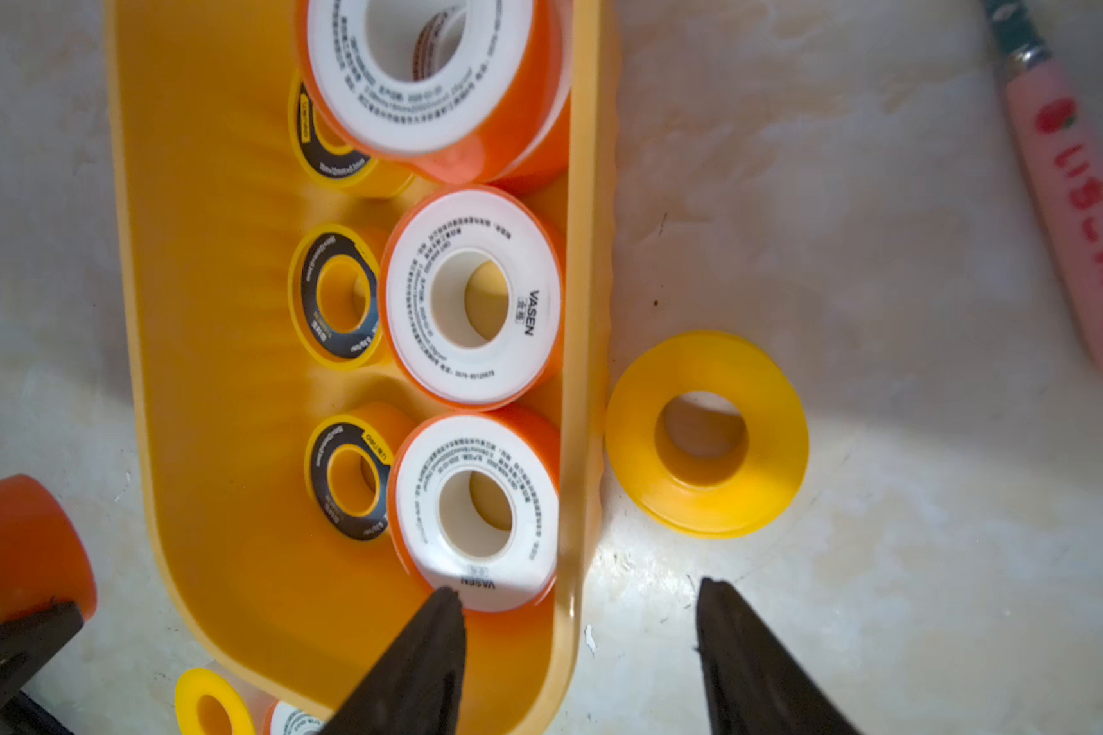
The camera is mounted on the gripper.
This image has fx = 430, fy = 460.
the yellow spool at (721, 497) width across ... 2.2 inches
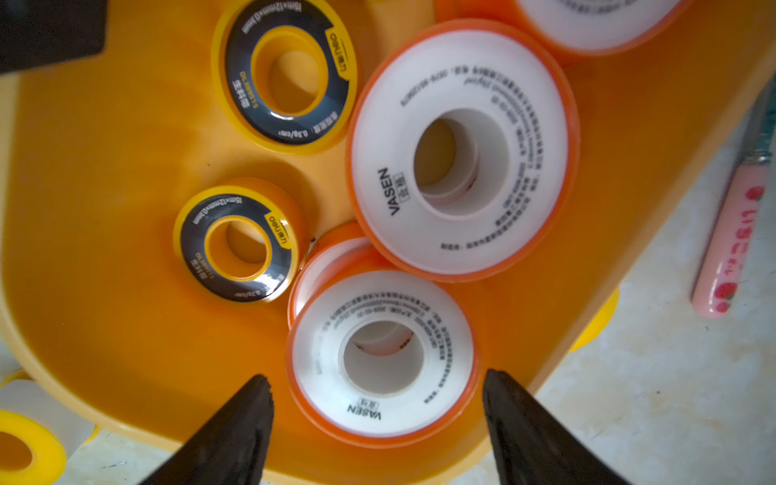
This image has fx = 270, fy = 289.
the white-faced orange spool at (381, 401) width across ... 2.9 inches
